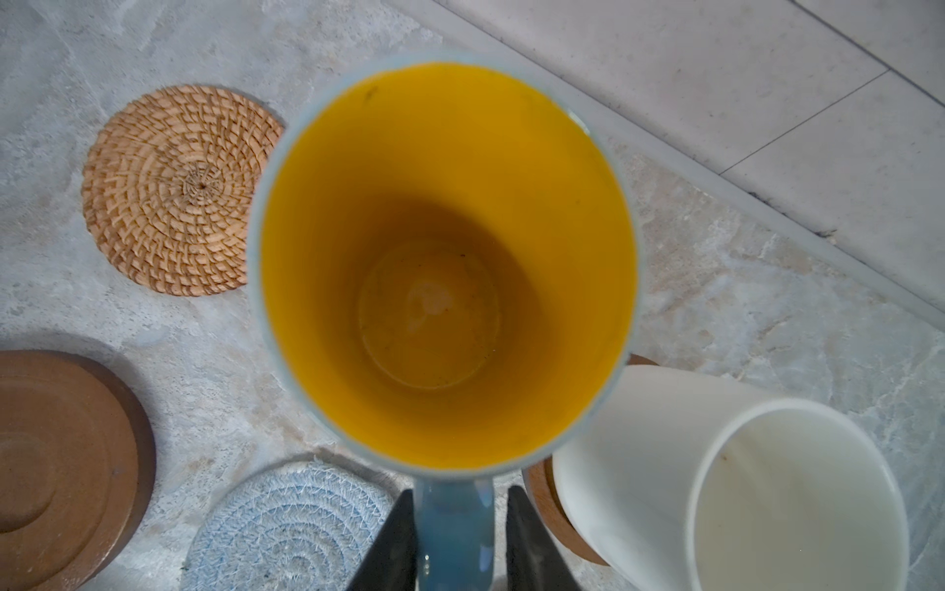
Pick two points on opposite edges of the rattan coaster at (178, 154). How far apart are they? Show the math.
Actual size ≈ 10.4 cm
Edge pixels: (150, 287), (198, 86)
Size in the image = √((198 - 150)² + (287 - 86)²) = 207 px
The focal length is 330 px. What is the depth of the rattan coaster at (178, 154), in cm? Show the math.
Depth = focal length × actual size / size in the image = 330 × 10.4 / 207 = 16.6 cm
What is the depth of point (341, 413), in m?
0.07
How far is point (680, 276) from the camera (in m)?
0.22
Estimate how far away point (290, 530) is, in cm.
16.6
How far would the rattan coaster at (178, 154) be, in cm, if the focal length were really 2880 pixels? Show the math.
Depth = focal length × actual size / size in the image = 2880 × 10.4 / 207 = 144.7 cm
